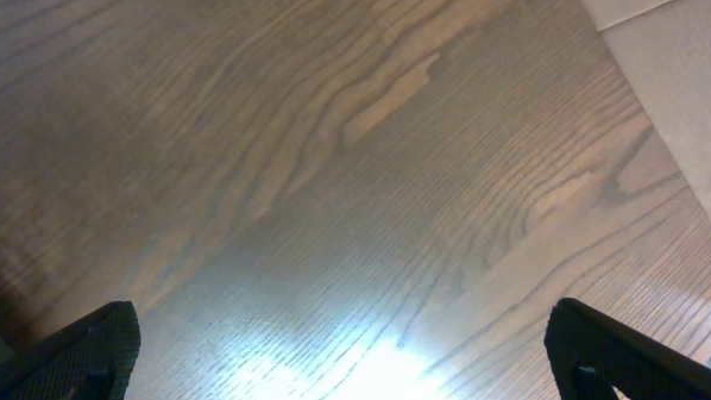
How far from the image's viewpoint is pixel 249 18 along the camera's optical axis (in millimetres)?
316

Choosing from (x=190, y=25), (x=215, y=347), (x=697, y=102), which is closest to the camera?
(x=190, y=25)

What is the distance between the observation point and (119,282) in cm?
31.0

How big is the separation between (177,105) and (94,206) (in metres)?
0.105

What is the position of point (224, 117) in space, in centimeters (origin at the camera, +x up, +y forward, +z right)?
(6.9, 31.8, -11.0)

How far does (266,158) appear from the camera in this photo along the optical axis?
0.329 meters

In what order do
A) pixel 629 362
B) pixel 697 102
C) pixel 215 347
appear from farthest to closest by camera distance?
1. pixel 697 102
2. pixel 215 347
3. pixel 629 362

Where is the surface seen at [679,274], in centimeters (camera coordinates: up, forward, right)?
(-8.2, 43.5, 35.8)

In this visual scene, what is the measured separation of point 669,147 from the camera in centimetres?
41.7

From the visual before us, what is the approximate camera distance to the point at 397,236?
36.0cm

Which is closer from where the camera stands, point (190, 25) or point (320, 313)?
point (190, 25)

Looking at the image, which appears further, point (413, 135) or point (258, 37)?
point (413, 135)

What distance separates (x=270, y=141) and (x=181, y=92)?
0.082 metres

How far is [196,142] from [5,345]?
20.8 centimetres

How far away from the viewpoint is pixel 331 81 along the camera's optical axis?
1.100 feet

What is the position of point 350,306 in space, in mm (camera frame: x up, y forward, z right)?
(-97, 355, -5)

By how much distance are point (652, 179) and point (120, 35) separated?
0.530m

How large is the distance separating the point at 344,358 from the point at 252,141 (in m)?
0.214

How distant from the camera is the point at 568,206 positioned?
39.8cm

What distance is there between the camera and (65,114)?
29.2cm

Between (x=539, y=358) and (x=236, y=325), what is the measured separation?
306 mm

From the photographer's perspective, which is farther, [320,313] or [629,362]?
[320,313]

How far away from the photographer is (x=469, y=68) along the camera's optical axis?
36.3 cm
